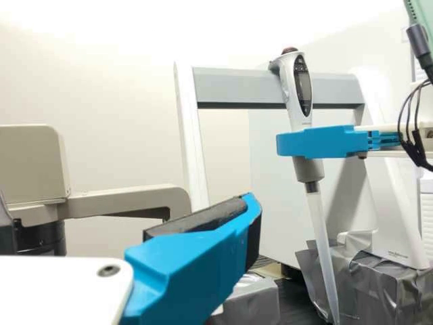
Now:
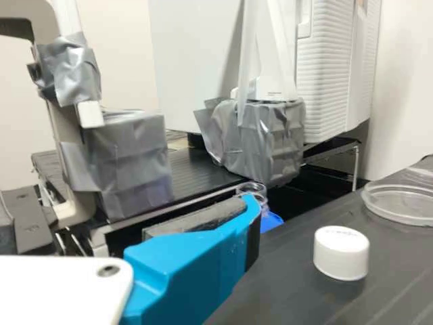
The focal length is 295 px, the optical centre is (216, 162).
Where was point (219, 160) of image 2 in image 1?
[326, 316]
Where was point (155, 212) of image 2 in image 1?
out of view
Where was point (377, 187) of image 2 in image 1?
out of view
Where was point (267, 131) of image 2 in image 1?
[395, 306]
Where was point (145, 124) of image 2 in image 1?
[258, 298]
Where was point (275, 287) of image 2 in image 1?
out of view
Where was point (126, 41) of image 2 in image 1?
[221, 156]
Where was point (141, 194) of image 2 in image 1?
out of view
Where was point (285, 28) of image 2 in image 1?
[404, 182]
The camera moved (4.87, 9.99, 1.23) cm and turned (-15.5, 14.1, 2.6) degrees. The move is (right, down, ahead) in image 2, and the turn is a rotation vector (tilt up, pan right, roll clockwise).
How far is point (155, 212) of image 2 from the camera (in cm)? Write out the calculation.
Match in image 1: out of view, so can't triangulate
Depth by eye ≈ 37.6 cm
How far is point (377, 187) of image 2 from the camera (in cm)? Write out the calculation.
Match in image 1: out of view, so can't triangulate
Depth by eye ≈ 37.3 cm
